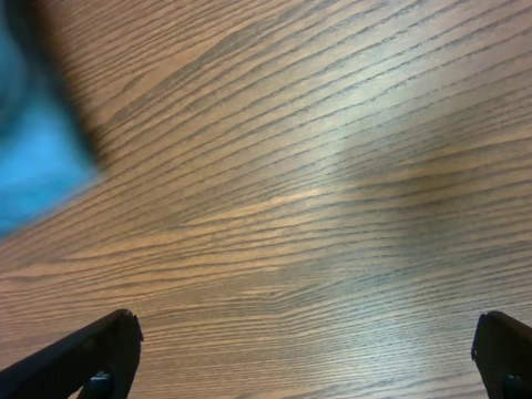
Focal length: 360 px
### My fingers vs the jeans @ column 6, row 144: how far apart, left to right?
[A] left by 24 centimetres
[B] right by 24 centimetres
A

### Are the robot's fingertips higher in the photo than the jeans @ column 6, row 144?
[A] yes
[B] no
B

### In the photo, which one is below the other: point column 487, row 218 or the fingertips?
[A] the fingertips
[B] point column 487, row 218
A

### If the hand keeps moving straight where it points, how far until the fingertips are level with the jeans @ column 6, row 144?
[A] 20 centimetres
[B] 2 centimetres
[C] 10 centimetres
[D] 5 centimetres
A

